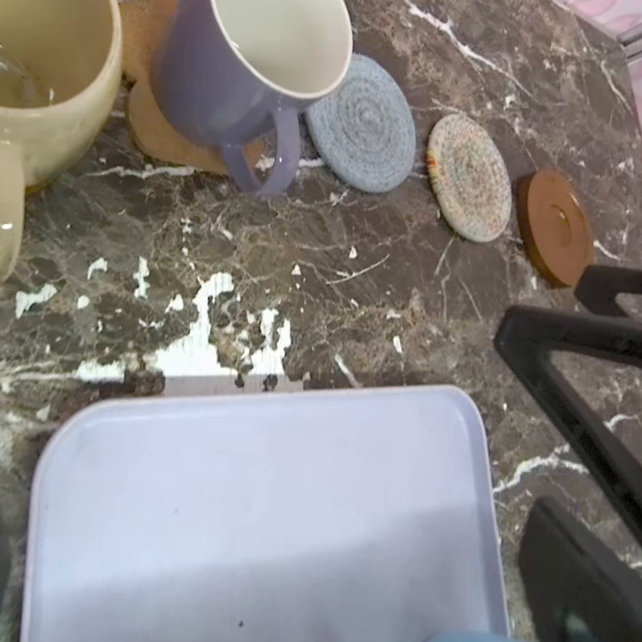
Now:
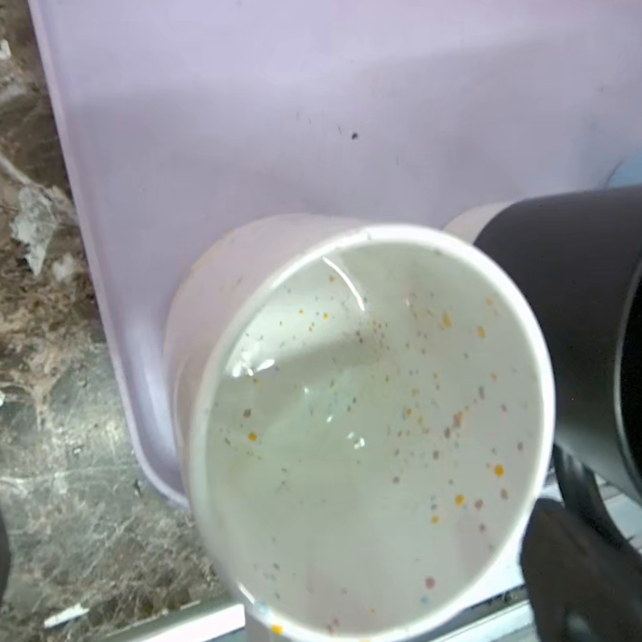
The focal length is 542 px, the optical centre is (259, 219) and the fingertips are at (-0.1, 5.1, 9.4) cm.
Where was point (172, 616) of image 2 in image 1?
out of view
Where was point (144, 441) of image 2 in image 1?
out of view
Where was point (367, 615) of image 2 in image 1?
out of view
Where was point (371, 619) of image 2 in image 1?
out of view
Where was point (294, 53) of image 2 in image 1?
[209, 552]
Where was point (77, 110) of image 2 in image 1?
[42, 599]
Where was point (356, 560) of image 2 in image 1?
out of view
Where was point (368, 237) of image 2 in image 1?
out of view
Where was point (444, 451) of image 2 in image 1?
out of view
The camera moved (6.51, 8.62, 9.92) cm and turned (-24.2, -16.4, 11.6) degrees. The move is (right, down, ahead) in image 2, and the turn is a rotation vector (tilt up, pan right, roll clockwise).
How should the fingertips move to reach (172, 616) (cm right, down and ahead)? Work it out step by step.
Match in image 1: out of view, so can't triangulate
Depth by eye ~ 21.0 cm
Right of the camera ~ -3.4 cm
Down from the camera ~ 14.4 cm
From the fingertips = (right, down, depth) - fingertips = (-3.4, 14.4, 21.0) - (-0.1, 5.1, 9.4) = (-3.3, 9.3, 11.6) cm
Between the fingers? no
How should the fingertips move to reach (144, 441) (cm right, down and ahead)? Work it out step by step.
Match in image 1: out of view, so can't triangulate
Depth by eye ~ 19.4 cm
Right of the camera ~ -4.1 cm
Down from the camera ~ 7.4 cm
From the fingertips = (right, down, depth) - fingertips = (-4.1, 7.4, 19.4) - (-0.1, 5.1, 9.4) = (-4.0, 2.3, 10.0) cm
Between the fingers? no
